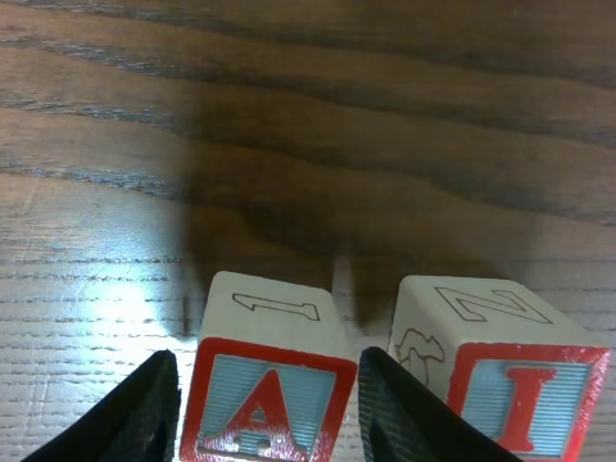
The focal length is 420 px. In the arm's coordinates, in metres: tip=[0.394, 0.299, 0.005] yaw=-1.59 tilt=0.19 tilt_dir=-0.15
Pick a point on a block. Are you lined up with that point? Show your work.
Block: pixel (490, 347)
Going straight down, the gripper lands at: (262, 381)
Error right in the image ~ 0.041 m
Error up in the image ~ 0.018 m
Image right, in the arm's axes = (cos(yaw), sin(yaw)) = (cos(-1.59), sin(-1.59)) = (-0.019, -1.000)
Image up, in the arm's axes = (-sin(yaw), cos(yaw)) = (1.000, -0.019)
Move = error right * image right + error up * image up = 0.041 * (-0.019, -1.000) + 0.018 * (1.000, -0.019) = (0.017, -0.041) m
New position = tip + move = (0.394, 0.299) + (0.017, -0.041) = (0.411, 0.258) m
Distance to move = sqrt(0.017**2 + (-0.041)**2) = 0.044 m
Lined up (within 0.02 m)? 0.044 >= 0.02, so no
